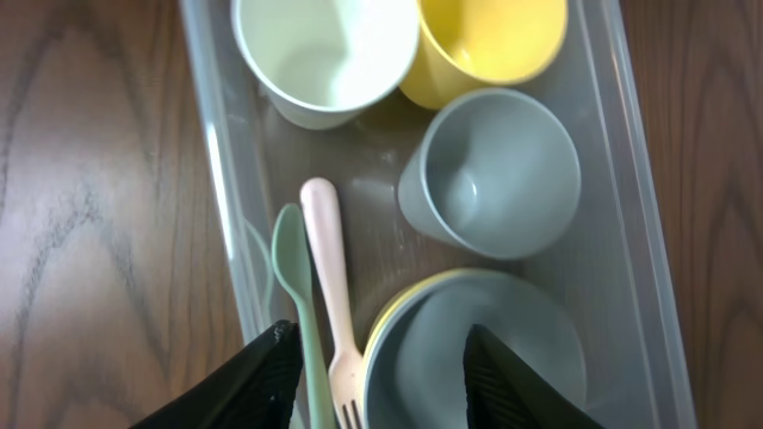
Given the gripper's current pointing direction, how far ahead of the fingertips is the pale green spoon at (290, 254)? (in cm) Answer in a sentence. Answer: Only counting the approach direction, the pale green spoon at (290, 254) is forward of the fingertip plane by 12.8 cm.
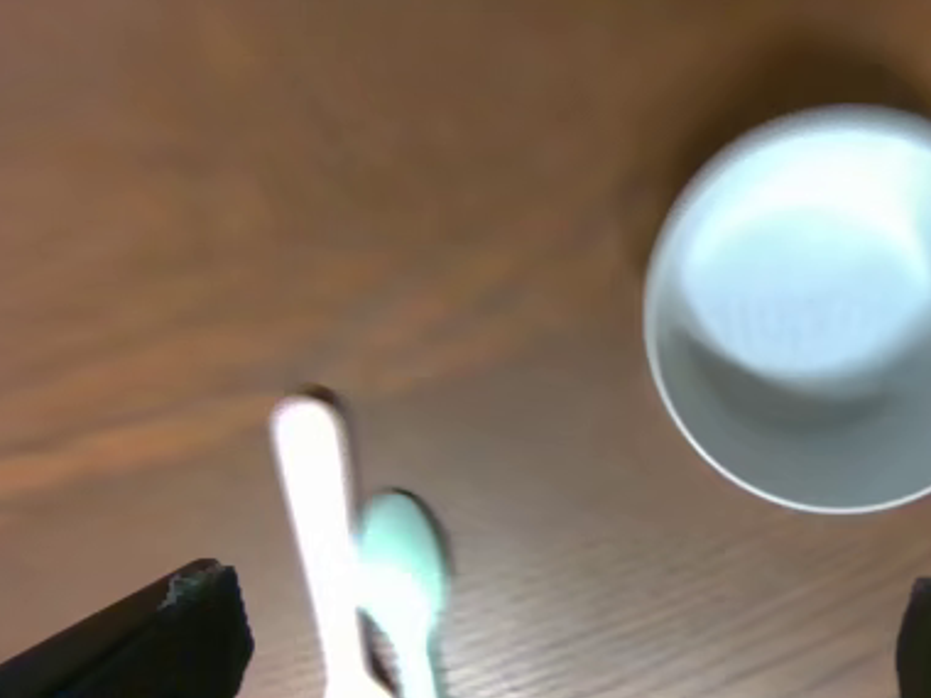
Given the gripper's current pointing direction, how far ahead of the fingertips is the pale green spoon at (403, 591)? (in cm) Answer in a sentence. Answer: Only counting the approach direction, the pale green spoon at (403, 591) is forward of the fingertip plane by 15.8 cm.
